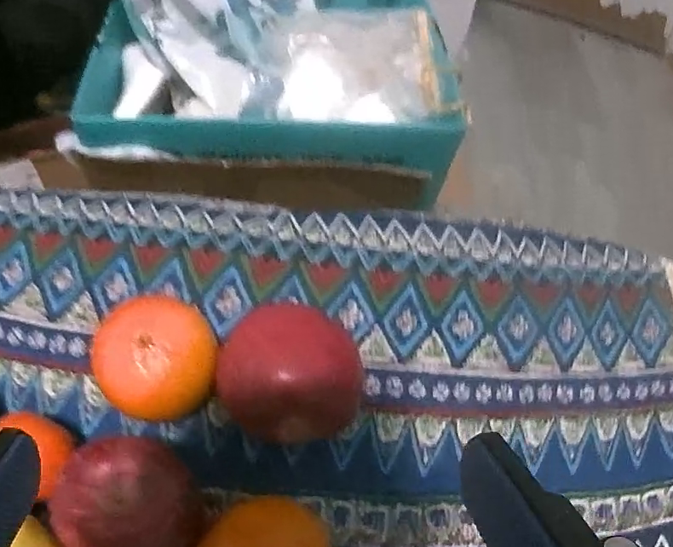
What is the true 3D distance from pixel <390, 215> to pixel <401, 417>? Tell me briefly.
About 128 mm apart.
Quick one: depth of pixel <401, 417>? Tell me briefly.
Looks like 294 mm.
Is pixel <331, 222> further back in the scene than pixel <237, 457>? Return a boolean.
True
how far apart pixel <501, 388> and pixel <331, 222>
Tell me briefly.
Estimated: 147 mm.
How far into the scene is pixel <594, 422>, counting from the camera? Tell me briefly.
Depth: 297 mm.
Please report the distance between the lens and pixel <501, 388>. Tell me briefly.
Around 308 mm.
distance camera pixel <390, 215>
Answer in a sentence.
Pixel <390, 215> sits about 340 mm away.
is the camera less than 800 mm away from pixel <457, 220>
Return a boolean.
True
